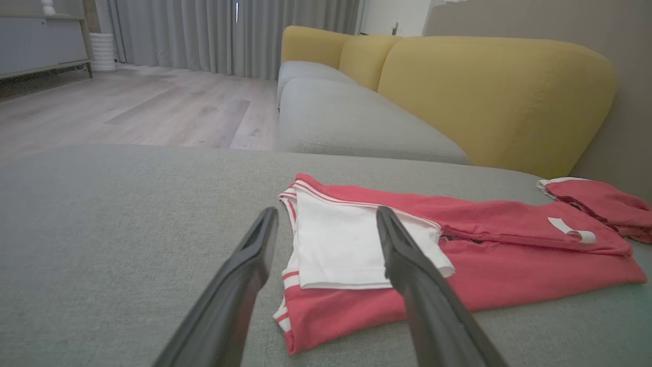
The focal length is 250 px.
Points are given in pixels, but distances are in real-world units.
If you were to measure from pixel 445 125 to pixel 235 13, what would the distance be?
3.184m

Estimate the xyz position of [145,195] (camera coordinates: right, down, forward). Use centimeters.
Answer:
(-20.1, 0.1, 27.1)

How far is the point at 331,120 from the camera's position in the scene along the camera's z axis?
2.361 ft

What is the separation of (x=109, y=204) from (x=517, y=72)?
91.3 cm

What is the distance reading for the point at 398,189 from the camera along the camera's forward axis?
1.176 ft

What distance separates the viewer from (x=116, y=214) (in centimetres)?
24.0

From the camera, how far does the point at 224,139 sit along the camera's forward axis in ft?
4.591

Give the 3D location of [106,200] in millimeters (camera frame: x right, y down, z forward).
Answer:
(-235, 6, 258)

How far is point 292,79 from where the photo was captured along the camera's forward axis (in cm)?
141.5

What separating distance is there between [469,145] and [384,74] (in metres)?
0.922

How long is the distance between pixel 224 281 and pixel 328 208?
19.4 cm

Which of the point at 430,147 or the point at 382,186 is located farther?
the point at 430,147

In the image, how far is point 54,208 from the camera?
237 millimetres

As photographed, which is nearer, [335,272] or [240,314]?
[240,314]

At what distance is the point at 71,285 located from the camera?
174 mm

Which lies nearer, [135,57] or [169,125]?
[169,125]

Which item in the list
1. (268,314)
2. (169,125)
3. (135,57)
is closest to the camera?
(268,314)

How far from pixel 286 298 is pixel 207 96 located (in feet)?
7.926

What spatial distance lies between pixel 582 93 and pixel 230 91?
8.344 feet

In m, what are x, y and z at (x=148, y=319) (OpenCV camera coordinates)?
(-0.121, 0.086, 0.165)

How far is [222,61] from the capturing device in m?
3.166

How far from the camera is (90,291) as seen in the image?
173mm

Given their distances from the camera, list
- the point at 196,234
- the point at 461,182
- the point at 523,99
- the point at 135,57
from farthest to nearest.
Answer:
1. the point at 135,57
2. the point at 523,99
3. the point at 461,182
4. the point at 196,234
